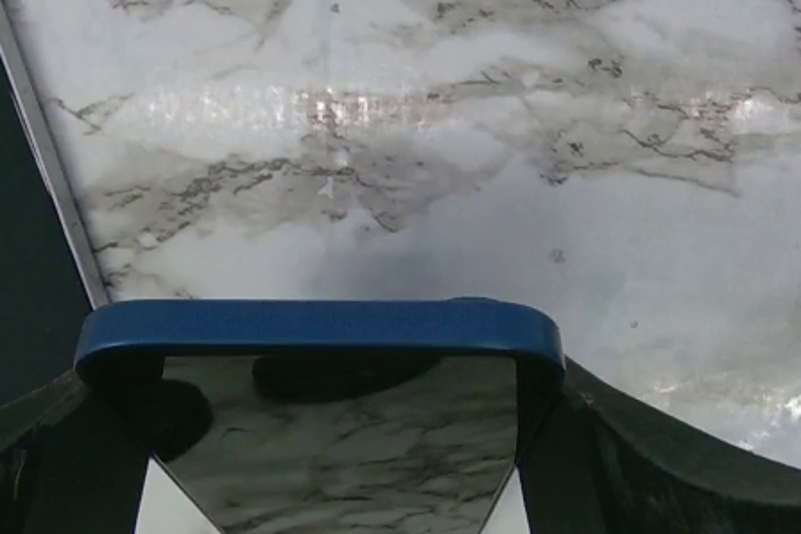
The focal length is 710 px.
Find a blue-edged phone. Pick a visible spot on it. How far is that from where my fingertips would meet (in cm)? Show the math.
Where the fingertips would meet: at (334, 346), depth ≈ 14.9 cm
Blue-edged phone: at (344, 429), depth ≈ 12.6 cm
Forward = object depth − fingertip depth = 12.6 − 14.9 = -2.3 cm
Right of the fingertips ≈ 0.3 cm
Down from the fingertips ≈ 1.2 cm
Total distance = √(forward² + right² + down²) = √((-2.3)² + 0.3² + 1.2²) = 2.6 cm
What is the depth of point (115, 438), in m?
0.12
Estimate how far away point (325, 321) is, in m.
0.10
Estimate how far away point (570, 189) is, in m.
0.19
